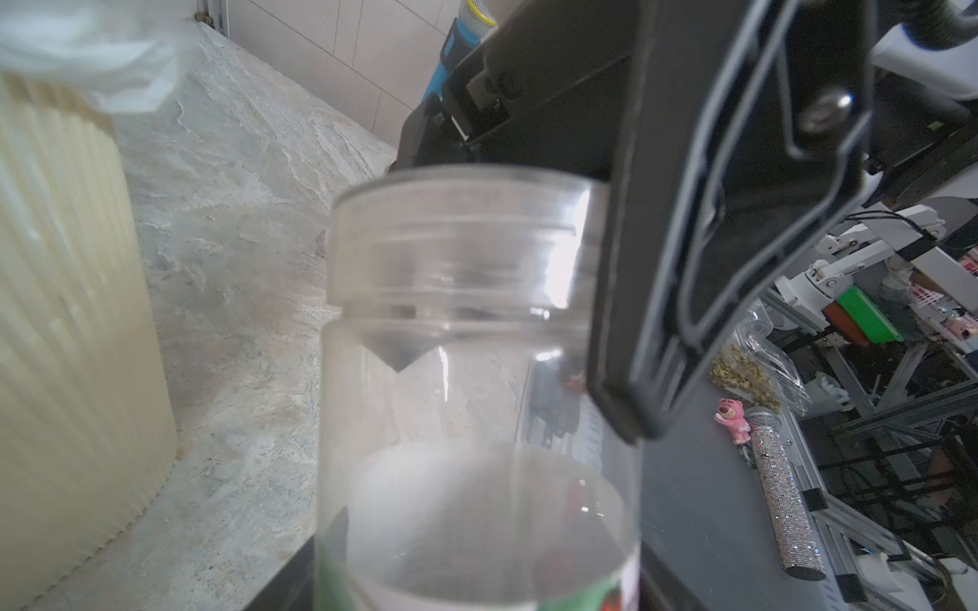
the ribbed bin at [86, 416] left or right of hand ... left
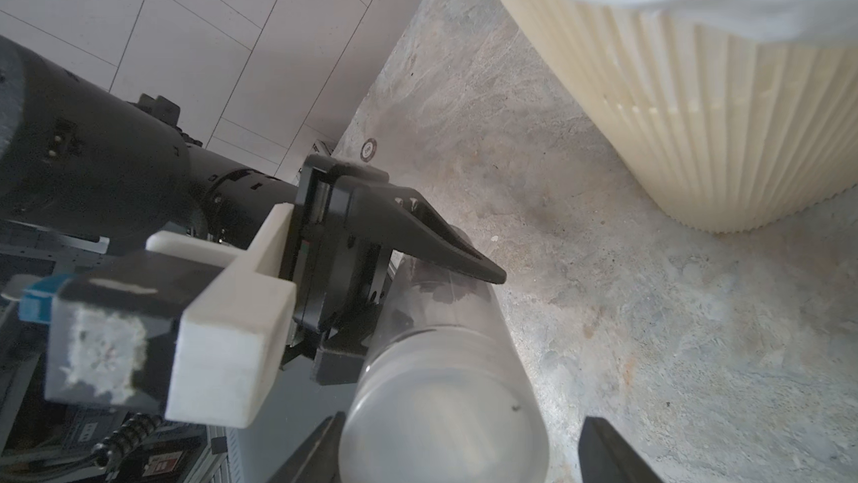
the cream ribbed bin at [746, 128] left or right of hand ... right
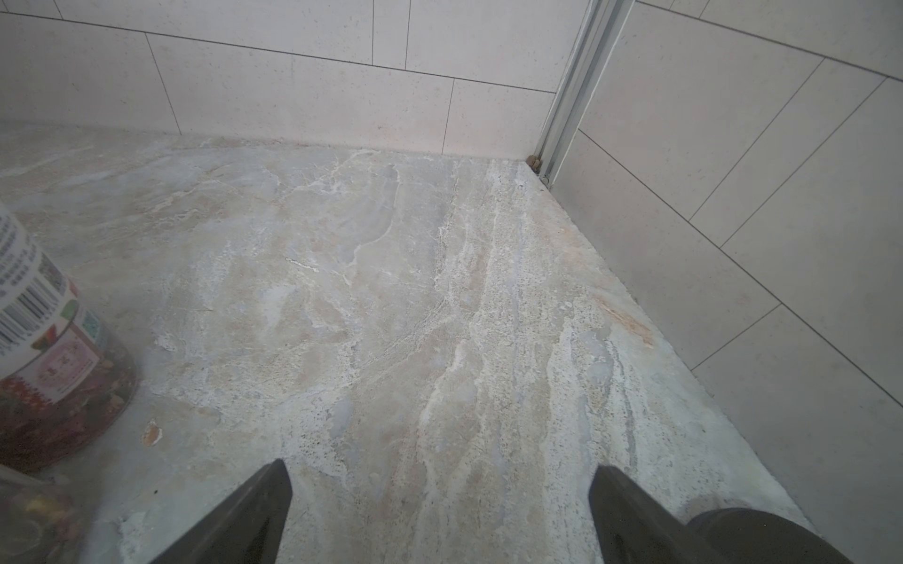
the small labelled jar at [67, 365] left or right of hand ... left
